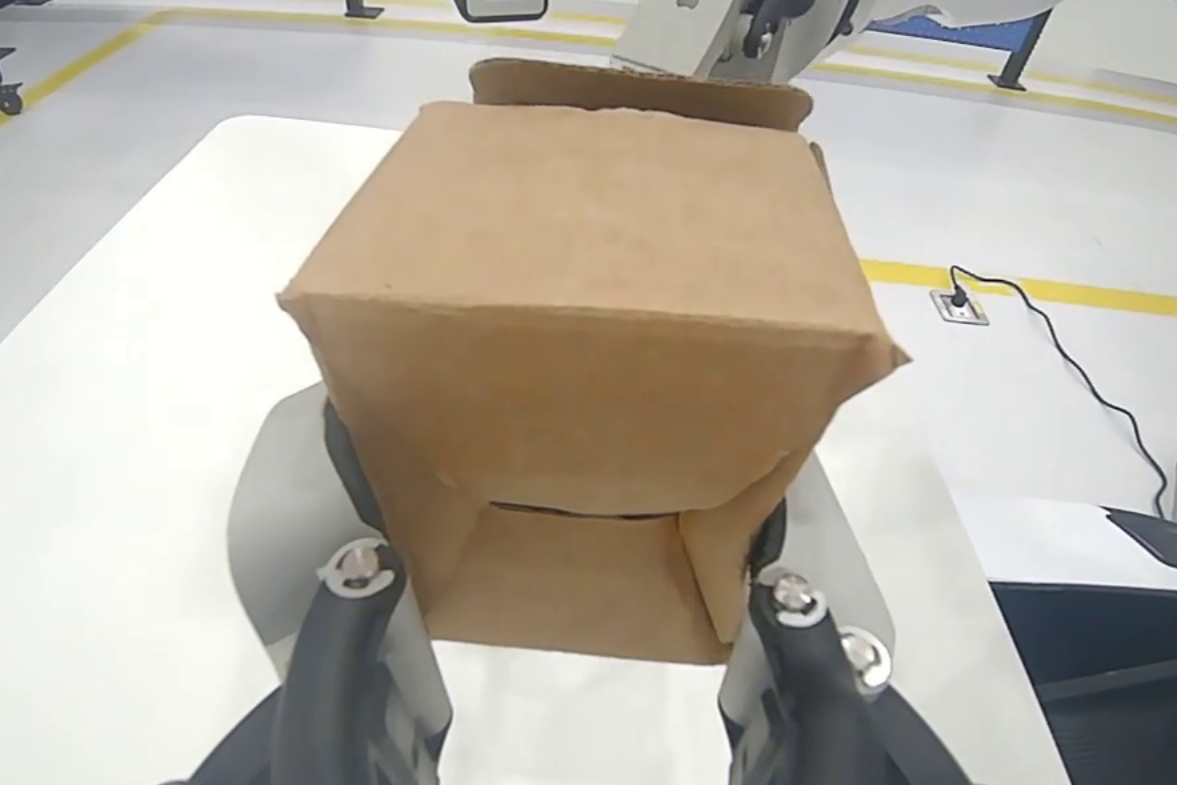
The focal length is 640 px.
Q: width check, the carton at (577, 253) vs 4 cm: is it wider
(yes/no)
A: Yes.
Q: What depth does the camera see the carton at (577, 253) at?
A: 8.5 cm.
